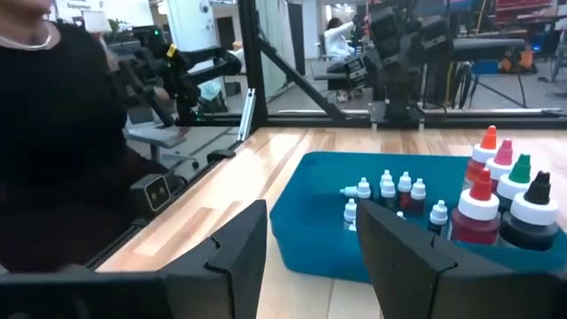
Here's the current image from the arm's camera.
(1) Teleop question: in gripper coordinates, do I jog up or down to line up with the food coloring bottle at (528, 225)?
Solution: down
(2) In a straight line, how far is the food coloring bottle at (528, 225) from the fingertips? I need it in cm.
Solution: 22.1
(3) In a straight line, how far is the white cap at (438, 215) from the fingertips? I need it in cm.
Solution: 27.1
